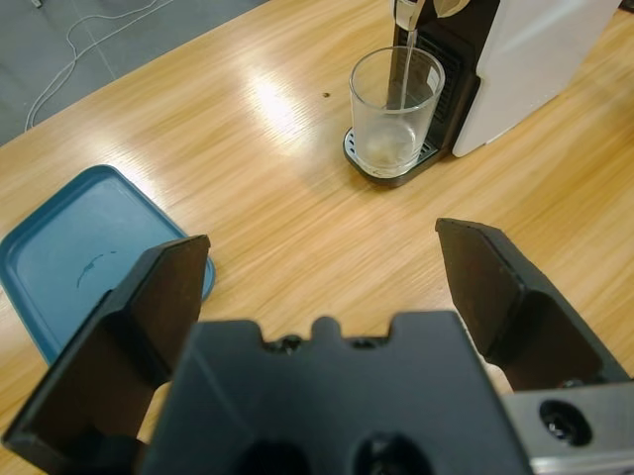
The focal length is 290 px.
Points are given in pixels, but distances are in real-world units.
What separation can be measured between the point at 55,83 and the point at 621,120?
255.3 cm

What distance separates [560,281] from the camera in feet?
0.861

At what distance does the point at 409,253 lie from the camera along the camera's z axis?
0.286 m

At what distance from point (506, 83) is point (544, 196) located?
0.119 metres

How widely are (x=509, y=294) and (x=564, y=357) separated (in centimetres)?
1.8

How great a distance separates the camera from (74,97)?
1.631 metres

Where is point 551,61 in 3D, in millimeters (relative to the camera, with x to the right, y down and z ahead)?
(207, -177, 261)

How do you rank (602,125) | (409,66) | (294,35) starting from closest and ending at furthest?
(409,66)
(602,125)
(294,35)

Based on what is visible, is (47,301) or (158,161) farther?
(158,161)

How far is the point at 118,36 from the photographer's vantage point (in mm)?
1840

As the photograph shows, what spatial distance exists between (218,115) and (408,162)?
257mm

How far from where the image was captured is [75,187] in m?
0.347

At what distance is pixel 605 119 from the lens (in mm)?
325

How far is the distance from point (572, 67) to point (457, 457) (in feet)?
1.384

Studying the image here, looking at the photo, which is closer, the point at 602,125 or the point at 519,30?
the point at 519,30

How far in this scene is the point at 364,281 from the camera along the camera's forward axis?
279 millimetres

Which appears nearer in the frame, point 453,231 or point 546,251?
point 453,231

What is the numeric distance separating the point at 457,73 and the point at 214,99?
308 millimetres

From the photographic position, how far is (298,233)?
0.306 metres

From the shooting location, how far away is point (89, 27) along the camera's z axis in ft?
6.331

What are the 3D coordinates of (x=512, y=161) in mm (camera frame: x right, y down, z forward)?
(202, -102, 314)

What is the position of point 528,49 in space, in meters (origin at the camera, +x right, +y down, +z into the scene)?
(0.159, -0.160, 0.223)

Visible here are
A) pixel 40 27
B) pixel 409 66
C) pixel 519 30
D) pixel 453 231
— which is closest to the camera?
pixel 453 231
